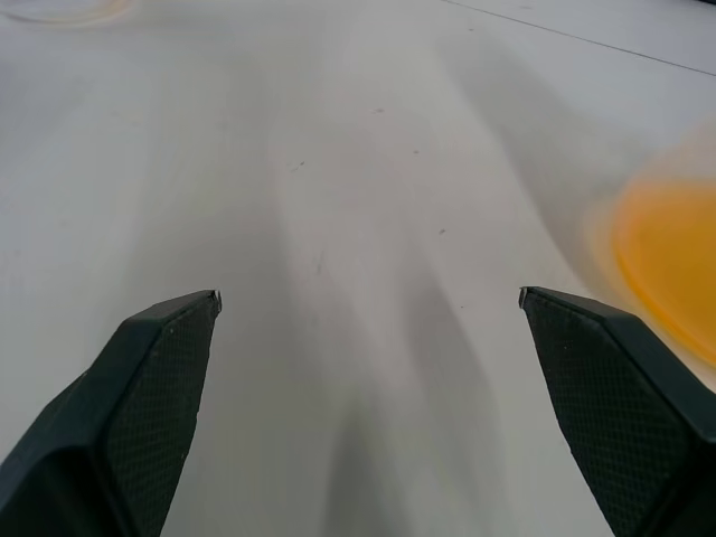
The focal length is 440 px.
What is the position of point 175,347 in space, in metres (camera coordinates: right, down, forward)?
(-0.030, 0.014, 0.076)

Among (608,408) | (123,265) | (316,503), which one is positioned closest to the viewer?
(608,408)

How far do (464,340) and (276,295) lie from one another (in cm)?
6.9

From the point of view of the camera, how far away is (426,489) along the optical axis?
12.3cm

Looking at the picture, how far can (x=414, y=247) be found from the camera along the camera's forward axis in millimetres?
185

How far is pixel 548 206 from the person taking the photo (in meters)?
0.213

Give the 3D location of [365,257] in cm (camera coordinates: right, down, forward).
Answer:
(0.6, -0.3, 17.9)

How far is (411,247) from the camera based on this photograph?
0.607ft

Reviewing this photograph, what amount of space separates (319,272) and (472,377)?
6.8 cm

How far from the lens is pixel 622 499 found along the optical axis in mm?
66

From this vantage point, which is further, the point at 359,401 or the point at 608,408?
the point at 359,401

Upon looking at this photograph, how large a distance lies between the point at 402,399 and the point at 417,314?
1.34 inches

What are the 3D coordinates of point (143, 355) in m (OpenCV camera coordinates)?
(-0.031, 0.014, 0.066)

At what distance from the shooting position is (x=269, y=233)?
18.4 cm

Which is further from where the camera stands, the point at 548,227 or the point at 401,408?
the point at 548,227

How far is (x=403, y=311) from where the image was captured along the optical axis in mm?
163

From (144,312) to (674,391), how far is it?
84 mm

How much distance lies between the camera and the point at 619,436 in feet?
0.220

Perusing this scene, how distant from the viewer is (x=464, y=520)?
117 mm

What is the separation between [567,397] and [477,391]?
0.062 metres

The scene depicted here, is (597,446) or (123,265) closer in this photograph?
(597,446)

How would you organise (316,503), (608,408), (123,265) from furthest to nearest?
(123,265), (316,503), (608,408)

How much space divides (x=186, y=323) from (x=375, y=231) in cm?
11.9
